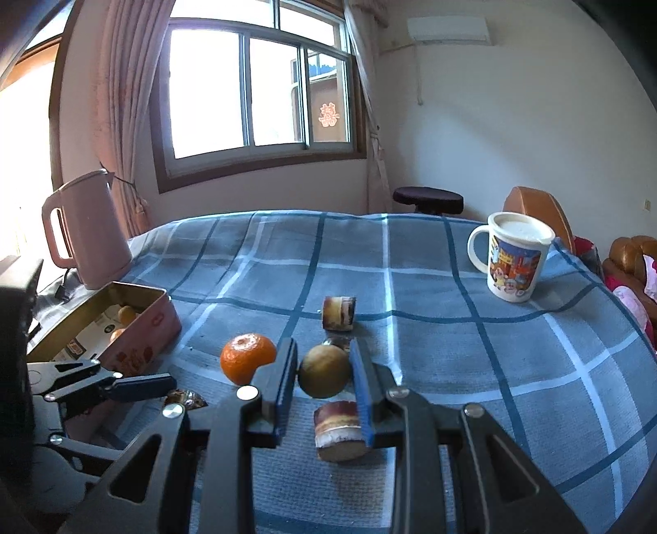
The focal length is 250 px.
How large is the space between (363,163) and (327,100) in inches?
27.72

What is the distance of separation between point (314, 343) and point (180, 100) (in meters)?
1.456

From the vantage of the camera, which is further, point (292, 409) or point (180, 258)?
point (180, 258)

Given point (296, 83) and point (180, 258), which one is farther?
point (296, 83)

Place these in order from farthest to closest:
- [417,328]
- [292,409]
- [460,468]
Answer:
[417,328], [292,409], [460,468]

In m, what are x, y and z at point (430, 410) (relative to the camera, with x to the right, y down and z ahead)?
(0.034, 0.040, 0.066)

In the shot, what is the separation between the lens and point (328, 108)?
1.848 meters

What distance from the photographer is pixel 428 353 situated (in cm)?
20.7

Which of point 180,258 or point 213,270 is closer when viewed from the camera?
point 213,270

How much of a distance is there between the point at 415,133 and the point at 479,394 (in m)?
2.560

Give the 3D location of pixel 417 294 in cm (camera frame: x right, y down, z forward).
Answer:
(11.8, 1.6, 29.2)

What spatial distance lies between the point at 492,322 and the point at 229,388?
277 millimetres

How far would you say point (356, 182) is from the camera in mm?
2191

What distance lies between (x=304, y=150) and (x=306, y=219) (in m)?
1.587

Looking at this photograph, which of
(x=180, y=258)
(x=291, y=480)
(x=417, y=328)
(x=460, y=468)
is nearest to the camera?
(x=460, y=468)

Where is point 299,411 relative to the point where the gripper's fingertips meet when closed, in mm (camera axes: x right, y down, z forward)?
(-16, 60, 38)

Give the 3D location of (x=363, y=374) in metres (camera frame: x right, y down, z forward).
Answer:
(0.016, 0.035, 0.088)

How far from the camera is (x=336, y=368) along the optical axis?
0.108 m

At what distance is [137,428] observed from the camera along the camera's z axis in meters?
0.137

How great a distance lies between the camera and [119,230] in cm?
39.5

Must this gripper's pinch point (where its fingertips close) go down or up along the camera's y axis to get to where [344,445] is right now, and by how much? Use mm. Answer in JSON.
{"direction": "down", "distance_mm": 56}

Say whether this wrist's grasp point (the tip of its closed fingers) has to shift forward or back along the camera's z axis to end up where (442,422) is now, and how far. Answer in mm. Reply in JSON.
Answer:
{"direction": "back", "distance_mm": 66}

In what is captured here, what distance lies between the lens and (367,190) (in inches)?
92.90

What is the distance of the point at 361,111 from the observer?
6.350ft

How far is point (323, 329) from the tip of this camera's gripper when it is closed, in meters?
0.123

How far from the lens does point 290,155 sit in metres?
1.554

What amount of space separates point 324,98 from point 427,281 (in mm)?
2153
